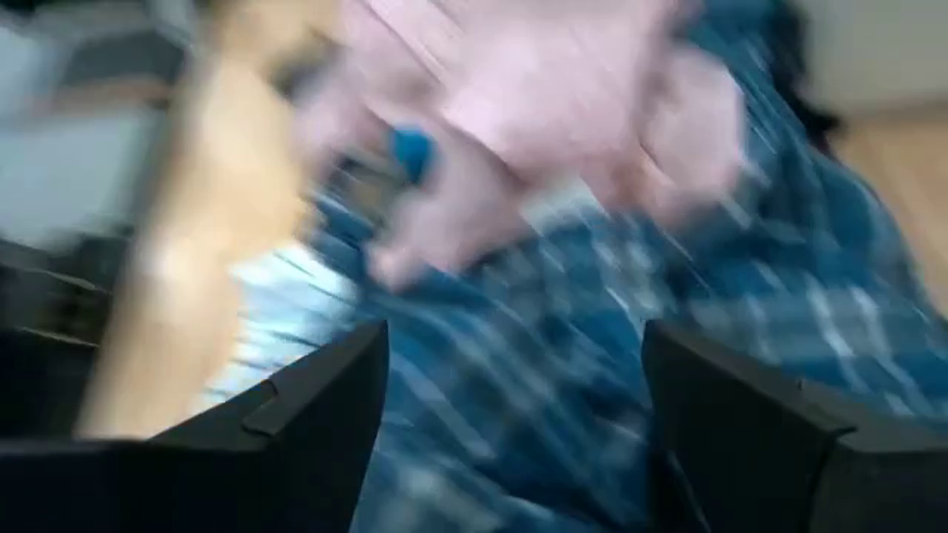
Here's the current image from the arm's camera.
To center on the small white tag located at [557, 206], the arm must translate right.
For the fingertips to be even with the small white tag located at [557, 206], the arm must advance 4 inches.
